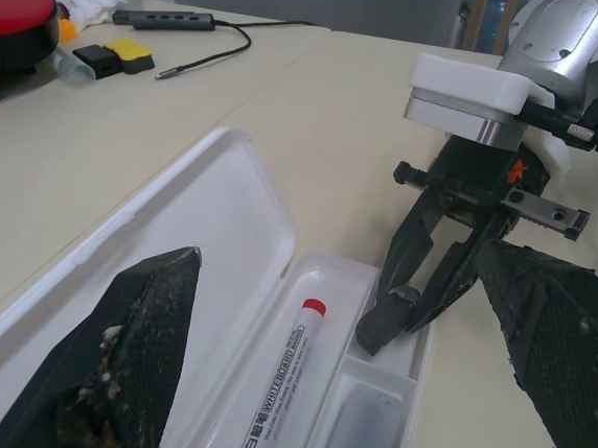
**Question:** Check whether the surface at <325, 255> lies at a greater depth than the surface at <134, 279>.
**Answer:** yep

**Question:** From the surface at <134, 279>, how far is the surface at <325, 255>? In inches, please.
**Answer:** around 7.8 inches

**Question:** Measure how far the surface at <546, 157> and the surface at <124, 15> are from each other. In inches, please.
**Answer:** around 25.1 inches

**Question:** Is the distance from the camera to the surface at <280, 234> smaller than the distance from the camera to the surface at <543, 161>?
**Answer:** nope

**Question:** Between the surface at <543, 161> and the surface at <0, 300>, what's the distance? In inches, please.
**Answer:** around 12.3 inches

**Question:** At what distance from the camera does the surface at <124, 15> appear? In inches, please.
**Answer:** around 24.2 inches

